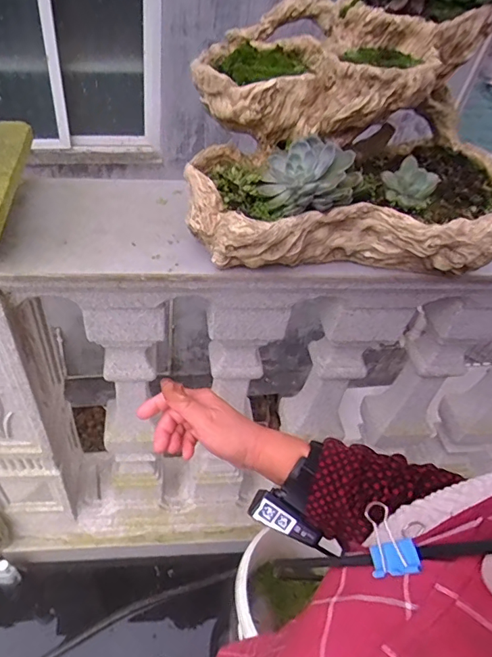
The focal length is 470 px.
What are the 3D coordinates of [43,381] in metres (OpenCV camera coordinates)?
(-0.403, 0.104, 0.888)

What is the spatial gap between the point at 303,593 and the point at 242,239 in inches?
38.38

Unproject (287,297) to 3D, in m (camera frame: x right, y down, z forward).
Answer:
(0.058, -0.047, 0.710)

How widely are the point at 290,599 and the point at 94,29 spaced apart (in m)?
2.404

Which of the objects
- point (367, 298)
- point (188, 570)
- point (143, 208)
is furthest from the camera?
point (188, 570)

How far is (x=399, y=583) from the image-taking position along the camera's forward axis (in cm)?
22.2

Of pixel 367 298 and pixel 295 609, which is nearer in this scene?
pixel 367 298

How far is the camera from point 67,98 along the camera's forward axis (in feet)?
7.466

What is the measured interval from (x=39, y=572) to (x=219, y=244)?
1.150 m

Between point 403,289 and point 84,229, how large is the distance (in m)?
0.465

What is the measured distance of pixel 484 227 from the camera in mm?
598

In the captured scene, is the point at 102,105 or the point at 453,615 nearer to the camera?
the point at 453,615

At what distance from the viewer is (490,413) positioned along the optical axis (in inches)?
46.91

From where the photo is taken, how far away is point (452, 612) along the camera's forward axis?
206 mm

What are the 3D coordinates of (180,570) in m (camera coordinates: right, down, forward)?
(-0.190, 0.672, 1.310)

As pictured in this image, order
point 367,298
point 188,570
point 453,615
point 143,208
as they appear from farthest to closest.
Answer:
1. point 188,570
2. point 367,298
3. point 143,208
4. point 453,615

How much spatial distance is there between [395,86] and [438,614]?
19.78 inches

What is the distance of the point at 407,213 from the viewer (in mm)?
597

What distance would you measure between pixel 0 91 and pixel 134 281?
2121mm

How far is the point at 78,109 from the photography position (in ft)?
7.657

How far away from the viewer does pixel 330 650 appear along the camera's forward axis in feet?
0.714

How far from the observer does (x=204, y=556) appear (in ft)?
4.290

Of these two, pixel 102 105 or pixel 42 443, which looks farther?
pixel 102 105
